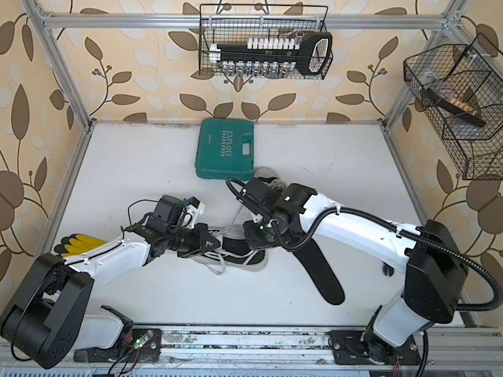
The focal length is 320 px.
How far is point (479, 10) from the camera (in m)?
0.886
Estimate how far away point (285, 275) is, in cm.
86.3
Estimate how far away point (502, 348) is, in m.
0.766
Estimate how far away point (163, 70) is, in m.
1.076
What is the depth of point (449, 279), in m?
0.464
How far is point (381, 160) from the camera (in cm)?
112.0
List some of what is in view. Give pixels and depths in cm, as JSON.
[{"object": "aluminium front rail", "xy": [76, 372], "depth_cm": 72.4}, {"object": "black socket set holder", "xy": [310, 53], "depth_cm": 84.9}, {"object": "aluminium frame back bar", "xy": [53, 20], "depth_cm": 92.9}, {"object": "black brush in basket", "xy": [470, 115], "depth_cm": 76.6}]
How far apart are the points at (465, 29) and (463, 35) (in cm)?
3.1
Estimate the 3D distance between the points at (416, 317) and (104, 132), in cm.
108.8
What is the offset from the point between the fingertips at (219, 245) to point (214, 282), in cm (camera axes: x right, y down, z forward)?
-1.4, 10.6, 1.3
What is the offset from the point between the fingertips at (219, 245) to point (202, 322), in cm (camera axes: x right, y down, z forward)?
-4.2, 17.8, -5.3
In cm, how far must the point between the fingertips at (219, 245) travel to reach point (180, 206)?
19.6
